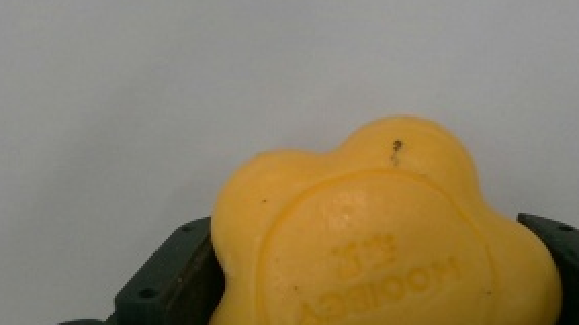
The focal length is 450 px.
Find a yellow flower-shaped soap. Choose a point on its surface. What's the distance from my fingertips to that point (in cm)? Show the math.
Where the fingertips would meet: pixel (361, 248), depth: about 11.4 cm
Yellow flower-shaped soap: pixel (393, 293), depth: about 6.2 cm
Forward = object depth - fingertip depth = 6.2 - 11.4 = -5.2 cm
Right of the fingertips: about 0.0 cm
Down from the fingertips: about 0.3 cm
Distance = sqrt(forward^2 + right^2 + down^2) = sqrt((-5.2)^2 + 0.0^2 + 0.3^2) = 5.2 cm
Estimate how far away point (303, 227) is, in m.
0.065
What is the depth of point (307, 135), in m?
0.113
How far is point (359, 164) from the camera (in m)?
0.069
